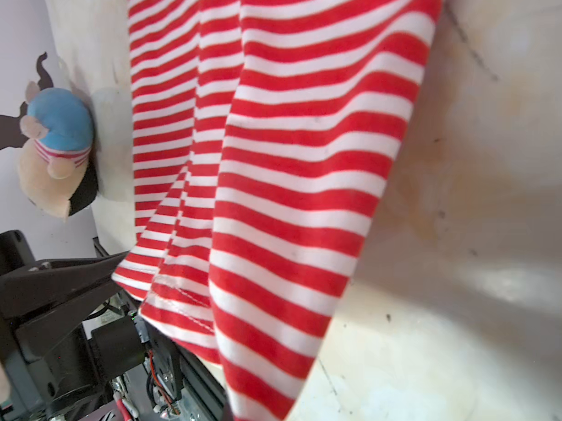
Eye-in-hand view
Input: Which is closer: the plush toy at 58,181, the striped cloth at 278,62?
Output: The striped cloth.
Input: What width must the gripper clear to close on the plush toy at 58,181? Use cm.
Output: 9.4 cm.
